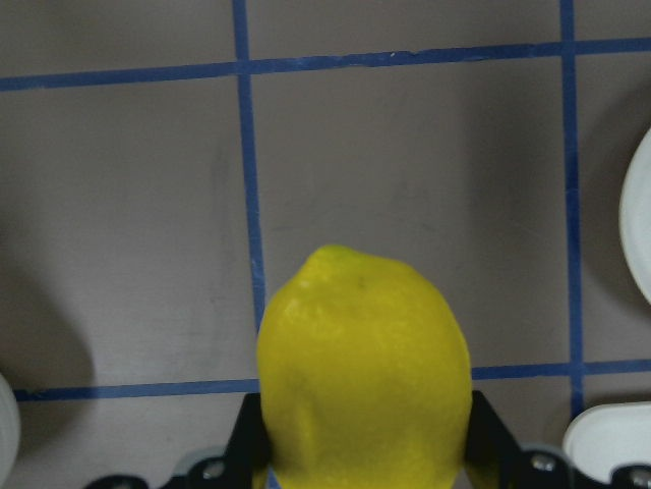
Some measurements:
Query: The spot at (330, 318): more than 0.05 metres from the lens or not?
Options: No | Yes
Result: Yes
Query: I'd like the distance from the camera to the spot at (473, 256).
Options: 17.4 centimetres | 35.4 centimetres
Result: 35.4 centimetres
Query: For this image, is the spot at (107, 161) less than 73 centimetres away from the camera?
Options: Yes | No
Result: Yes
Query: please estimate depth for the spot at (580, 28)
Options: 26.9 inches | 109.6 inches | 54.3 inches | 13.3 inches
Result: 13.3 inches
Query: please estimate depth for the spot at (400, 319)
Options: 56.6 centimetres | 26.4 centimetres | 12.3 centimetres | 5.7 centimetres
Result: 12.3 centimetres
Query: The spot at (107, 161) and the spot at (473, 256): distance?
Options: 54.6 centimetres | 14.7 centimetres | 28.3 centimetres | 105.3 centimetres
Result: 28.3 centimetres
